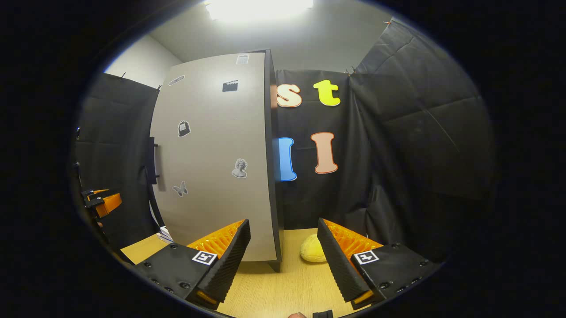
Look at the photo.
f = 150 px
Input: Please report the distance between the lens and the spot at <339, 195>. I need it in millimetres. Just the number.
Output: 826
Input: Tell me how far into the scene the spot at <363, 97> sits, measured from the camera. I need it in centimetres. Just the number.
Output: 71.3
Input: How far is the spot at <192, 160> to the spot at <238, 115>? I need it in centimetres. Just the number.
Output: 15.9
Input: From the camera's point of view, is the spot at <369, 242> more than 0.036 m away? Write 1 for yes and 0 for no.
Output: 1
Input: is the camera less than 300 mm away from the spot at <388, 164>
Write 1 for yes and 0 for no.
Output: 0
